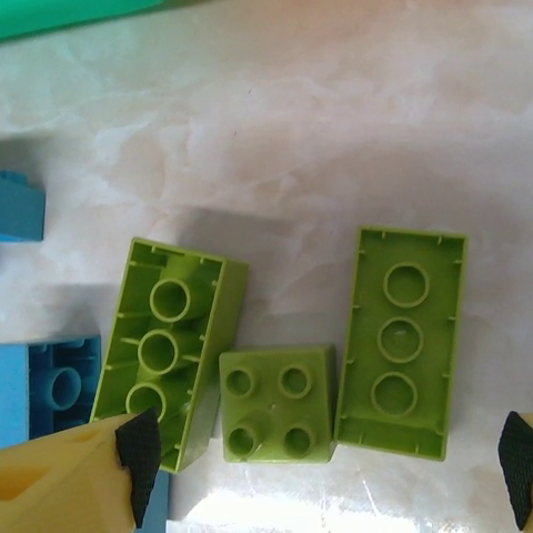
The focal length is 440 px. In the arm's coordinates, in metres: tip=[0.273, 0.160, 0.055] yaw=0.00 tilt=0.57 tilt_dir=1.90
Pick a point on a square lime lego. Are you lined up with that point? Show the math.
Square lime lego: at (277, 389)
Where the gripper would land: (352, 401)
Offset right in the picture ≈ -0.020 m
Offset up in the picture ≈ 0.004 m
Picture right, in the arm's axes = (cos(yaw), sin(yaw)) = (cos(0.00), sin(0.00)) = (1.000, 0.000)
Picture up, in the arm's axes = (-sin(yaw), cos(yaw)) = (0.000, 1.000)
Move = offset right × picture right + offset up × picture up = -0.020 × (1.000, 0.000) + 0.004 × (0.000, 1.000) = (-0.020, 0.004) m
New position = tip + move = (0.273, 0.160) + (-0.020, 0.004) = (0.253, 0.164) m
Length of the move = √((-0.020)² + 0.004²) = 0.02040 m
Lined up (within 0.02 m)? 0.02040 ≥ 0.02, so no
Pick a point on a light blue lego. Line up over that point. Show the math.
Light blue lego: at (6, 205)
Where the gripper would land: (352, 401)
Offset right in the picture ≈ -0.117 m
Offset up in the picture ≈ 0.062 m
Picture right, in the arm's axes = (cos(yaw), sin(yaw)) = (cos(0.00), sin(0.00)) = (1.000, 0.000)
Picture up, in the arm's axes = (-sin(yaw), cos(yaw)) = (0.000, 1.000)
Move = offset right × picture right + offset up × picture up = -0.117 × (1.000, 0.000) + 0.062 × (0.000, 1.000) = (-0.117, 0.062) m
New position = tip + move = (0.273, 0.160) + (-0.117, 0.062) = (0.156, 0.222) m
Length of the move = √((-0.117)² + 0.062²) = 0.132 m
Already lined up (within 0.02 m)? 0.132 ≥ 0.02, so no
